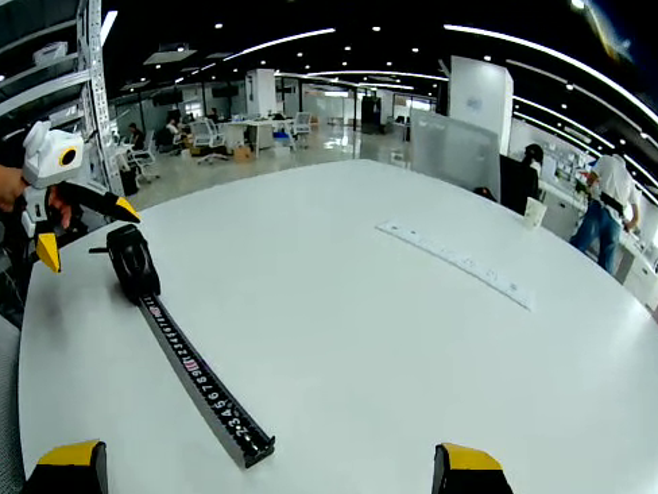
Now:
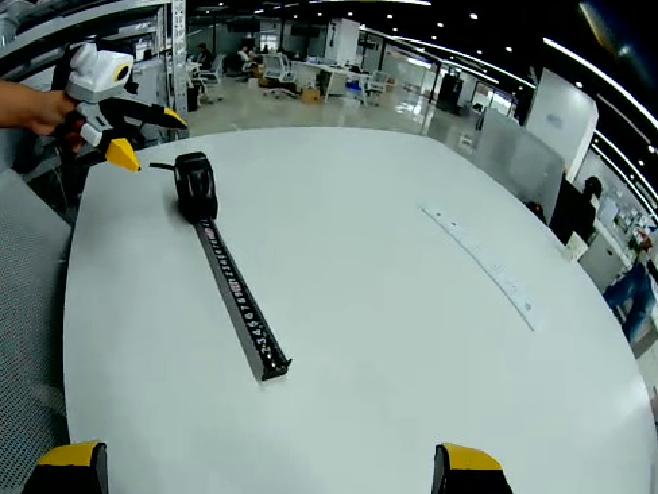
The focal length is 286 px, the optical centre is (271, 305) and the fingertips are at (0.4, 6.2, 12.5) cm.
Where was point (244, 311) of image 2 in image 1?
[207, 391]
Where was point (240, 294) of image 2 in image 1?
[199, 373]
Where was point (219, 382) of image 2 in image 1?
[195, 478]
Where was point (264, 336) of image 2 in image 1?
[237, 416]
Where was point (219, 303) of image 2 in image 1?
[178, 386]
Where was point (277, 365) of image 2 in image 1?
[259, 446]
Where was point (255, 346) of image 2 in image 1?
[228, 430]
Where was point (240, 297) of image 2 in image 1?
[200, 376]
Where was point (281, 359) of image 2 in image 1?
[262, 438]
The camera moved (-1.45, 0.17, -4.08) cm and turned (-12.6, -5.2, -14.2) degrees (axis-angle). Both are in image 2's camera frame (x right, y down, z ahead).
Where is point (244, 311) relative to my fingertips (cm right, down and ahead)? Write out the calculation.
In image 1: (207, 391)
Lens distortion: too large to triangulate
Depth by eye ≈ 27.0 cm
Right of the camera = (x − centre x) × depth ÷ focal length = (244 − 271) × 27.0 ÷ 286 = -2.5 cm
Down from the camera = (y − centre y) × depth ÷ focal length = (311 − 305) × 27.0 ÷ 286 = 0.6 cm
Offset = (right, down, depth) − fingertips = (-2.5, 0.6, 27.0) − (0.4, 6.2, 12.5) = (-2.9, -5.6, 14.5) cm
Would closing now pinch that exact spot? no
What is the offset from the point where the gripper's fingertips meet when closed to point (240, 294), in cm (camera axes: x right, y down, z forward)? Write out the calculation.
In image 1: (199, 373)
Lens distortion: too large to triangulate
Depth by eye ≈ 28.2 cm
Right of the camera = (x − centre x) × depth ÷ focal length = (240 − 271) × 28.2 ÷ 286 = -3.1 cm
Down from the camera = (y − centre y) × depth ÷ focal length = (294 − 305) × 28.2 ÷ 286 = -1.1 cm
Offset = (right, down, depth) − fingertips = (-3.1, -1.1, 28.2) − (0.4, 6.2, 12.5) = (-3.5, -7.3, 15.7) cm
Would closing now pinch that exact spot? no
